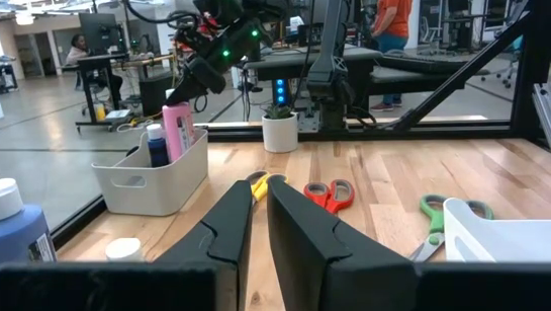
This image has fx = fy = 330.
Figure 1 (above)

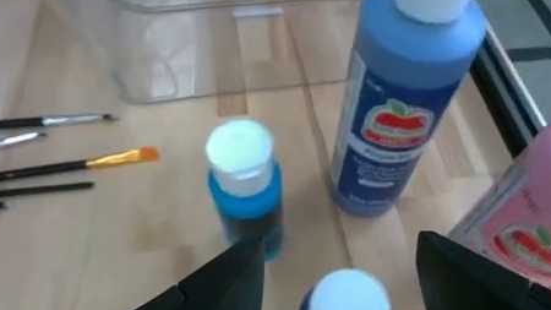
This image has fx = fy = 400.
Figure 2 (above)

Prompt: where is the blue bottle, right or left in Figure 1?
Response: left

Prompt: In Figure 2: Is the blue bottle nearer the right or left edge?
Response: right

